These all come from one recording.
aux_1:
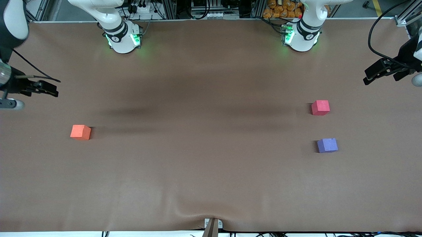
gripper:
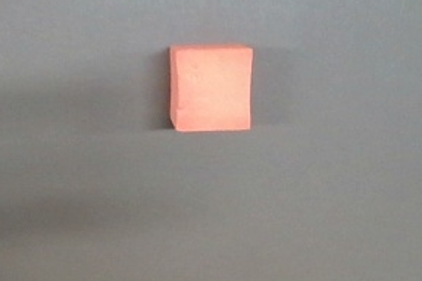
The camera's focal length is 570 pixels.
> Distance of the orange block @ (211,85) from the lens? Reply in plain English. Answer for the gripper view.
443 millimeters or so.
